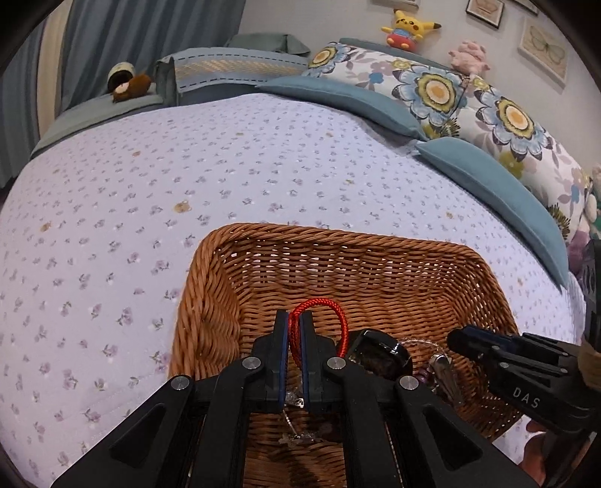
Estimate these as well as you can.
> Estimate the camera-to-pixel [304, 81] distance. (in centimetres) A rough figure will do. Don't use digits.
sixty-seven centimetres
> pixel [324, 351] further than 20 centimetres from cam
no
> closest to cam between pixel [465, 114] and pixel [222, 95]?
pixel [465, 114]
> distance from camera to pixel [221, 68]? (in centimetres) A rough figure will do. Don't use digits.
sixty-four centimetres
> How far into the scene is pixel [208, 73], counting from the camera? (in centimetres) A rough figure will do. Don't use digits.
sixty-two centimetres
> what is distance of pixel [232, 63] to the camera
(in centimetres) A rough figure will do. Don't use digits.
sixty-six centimetres
